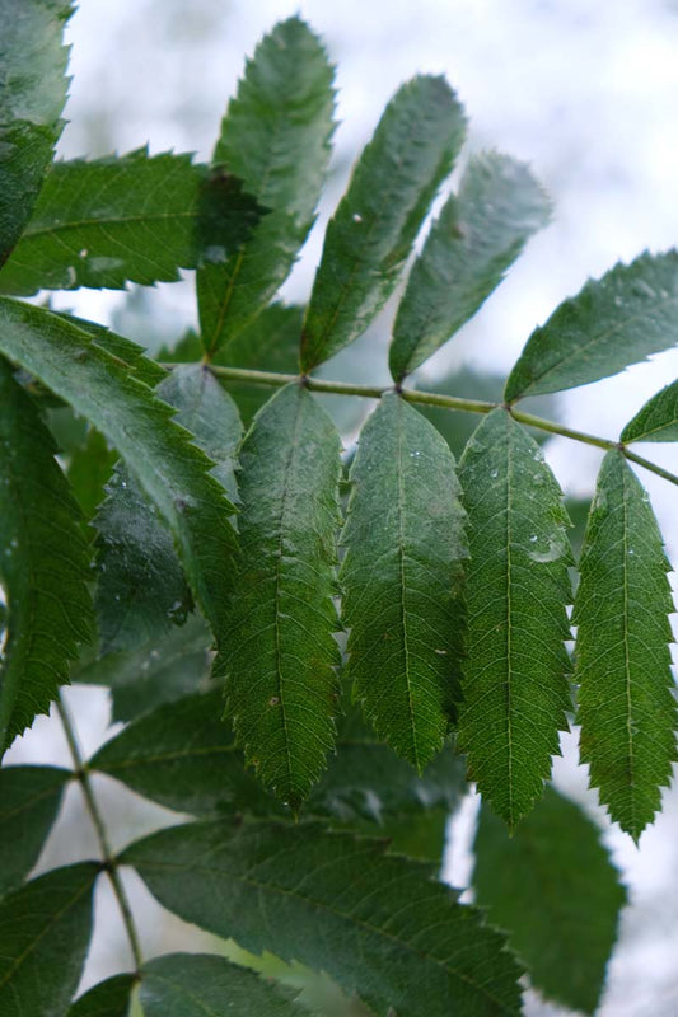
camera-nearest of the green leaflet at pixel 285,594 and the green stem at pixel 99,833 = green leaflet
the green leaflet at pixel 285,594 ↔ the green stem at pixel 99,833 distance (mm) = 59
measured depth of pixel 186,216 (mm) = 197
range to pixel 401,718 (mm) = 182
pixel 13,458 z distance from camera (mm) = 164
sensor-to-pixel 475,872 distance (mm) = 257
